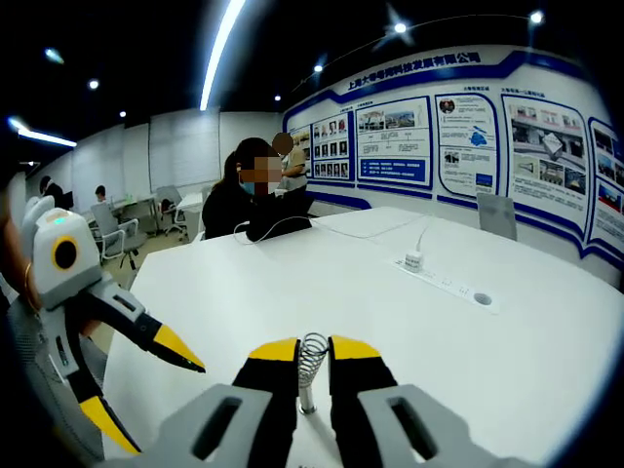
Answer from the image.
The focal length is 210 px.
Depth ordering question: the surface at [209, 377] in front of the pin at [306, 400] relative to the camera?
no

